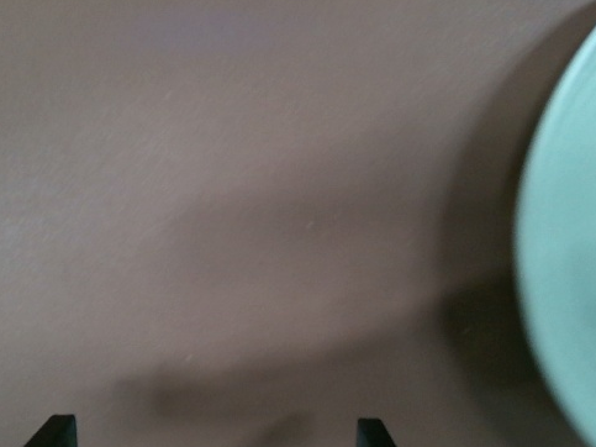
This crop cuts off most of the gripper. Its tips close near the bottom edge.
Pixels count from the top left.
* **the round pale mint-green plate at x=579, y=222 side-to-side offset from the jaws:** Right: 0.12m.
